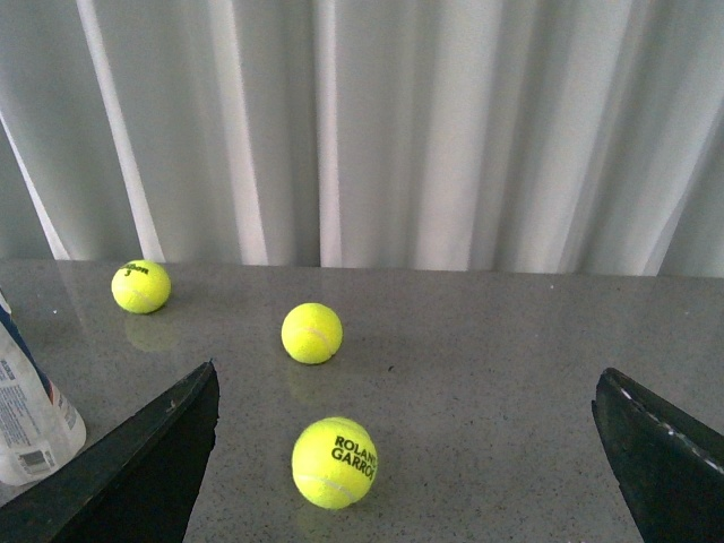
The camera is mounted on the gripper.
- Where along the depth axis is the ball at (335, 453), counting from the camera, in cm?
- 33.3 cm
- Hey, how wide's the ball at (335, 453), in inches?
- 2.6 in
